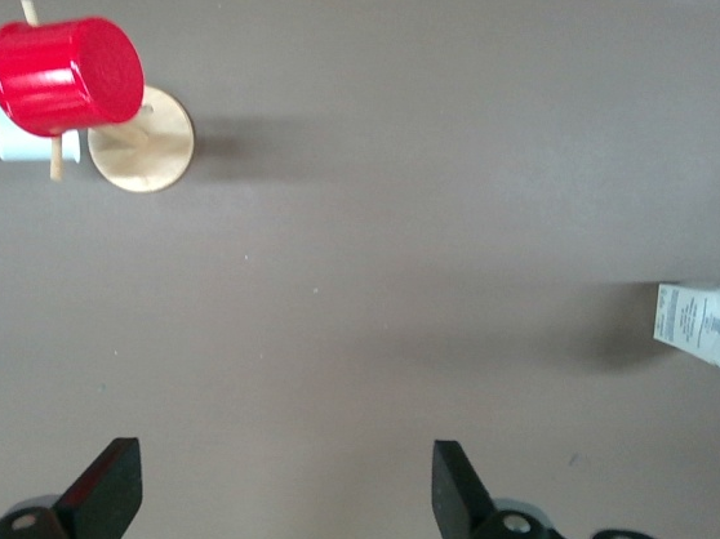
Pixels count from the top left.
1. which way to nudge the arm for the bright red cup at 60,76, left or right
From what I can see, left.
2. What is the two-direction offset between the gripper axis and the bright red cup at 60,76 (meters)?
Shift 0.149 m to the left and 0.175 m up.
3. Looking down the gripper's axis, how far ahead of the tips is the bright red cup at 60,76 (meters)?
I'd say 0.157 m.
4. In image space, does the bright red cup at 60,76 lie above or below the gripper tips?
The bright red cup at 60,76 appears above the gripper tips in the photo.
